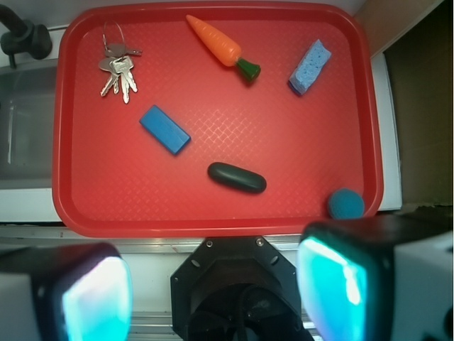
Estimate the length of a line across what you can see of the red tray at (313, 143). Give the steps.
Real span ≈ 43.5 cm
Edges: (55, 123), (376, 114)
Span in the image = √((376 − 55)² + (123 − 114)²) = 321 px
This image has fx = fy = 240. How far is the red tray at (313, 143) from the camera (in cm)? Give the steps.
Depth = focal length × real span ÷ span in the image = 240 × 43.5 ÷ 321 = 32.5 cm
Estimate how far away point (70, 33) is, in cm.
30.9
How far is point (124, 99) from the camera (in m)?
0.317
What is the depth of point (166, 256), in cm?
31.0
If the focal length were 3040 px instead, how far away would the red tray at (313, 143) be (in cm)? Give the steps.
Depth = focal length × real span ÷ span in the image = 3040 × 43.5 ÷ 321 = 412.0 cm
